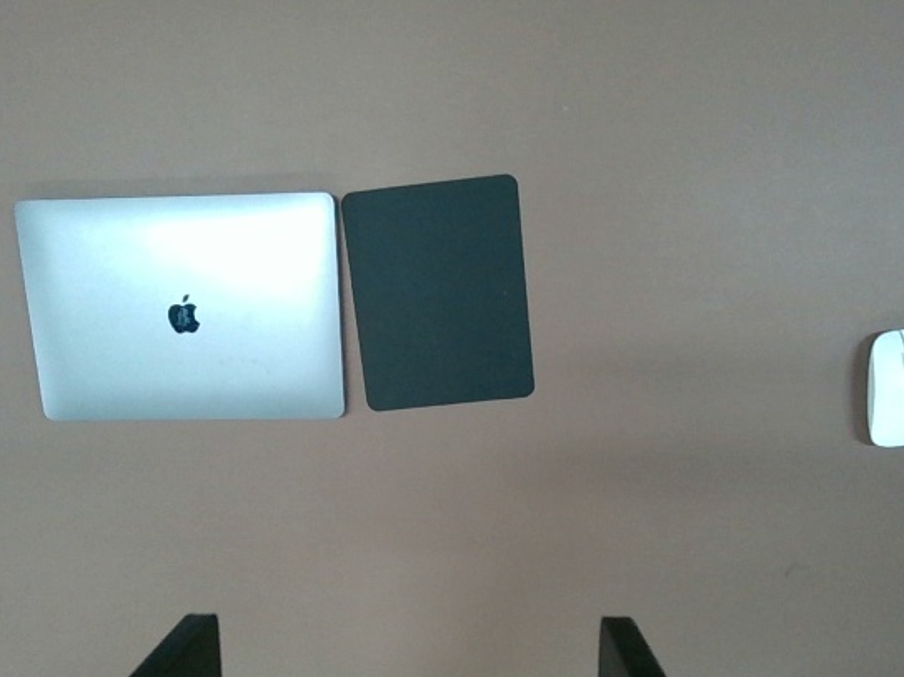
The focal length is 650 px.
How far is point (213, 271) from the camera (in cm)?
60.9
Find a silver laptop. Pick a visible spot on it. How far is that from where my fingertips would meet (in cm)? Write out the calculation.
Where the fingertips would meet: at (409, 650), depth ≈ 16.4 cm
Silver laptop: at (175, 306), depth ≈ 61.8 cm
Forward = object depth - fingertip depth = 61.8 - 16.4 = 45.4 cm
Right of the fingertips ≈ -25.3 cm
Down from the fingertips ≈ -15.8 cm
Distance = √(forward² + right² + down²) = √(45.4² + (-25.3)² + (-15.8)²) = 54.3 cm
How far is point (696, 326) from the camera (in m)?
0.613
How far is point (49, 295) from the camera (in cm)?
62.1
